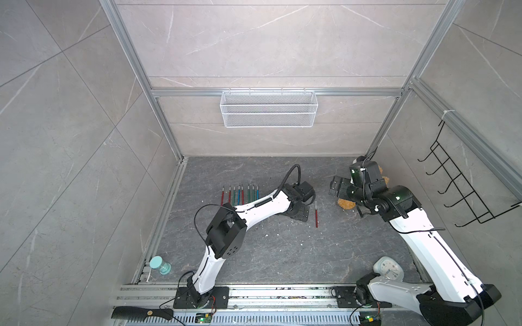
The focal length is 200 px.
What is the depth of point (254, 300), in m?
0.75
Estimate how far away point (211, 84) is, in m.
0.92
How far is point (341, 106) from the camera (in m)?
1.01
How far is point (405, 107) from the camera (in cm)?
97.8
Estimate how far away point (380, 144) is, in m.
1.18
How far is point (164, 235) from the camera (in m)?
0.92
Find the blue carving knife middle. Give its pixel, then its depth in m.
(239, 193), 1.059 m
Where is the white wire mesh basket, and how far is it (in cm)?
(238, 111), 90.2 cm
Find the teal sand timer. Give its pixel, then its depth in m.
(157, 262), 0.748 m
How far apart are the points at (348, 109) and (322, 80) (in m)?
0.22
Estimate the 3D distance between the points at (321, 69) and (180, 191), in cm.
92.4
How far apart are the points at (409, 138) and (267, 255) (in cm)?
85.8
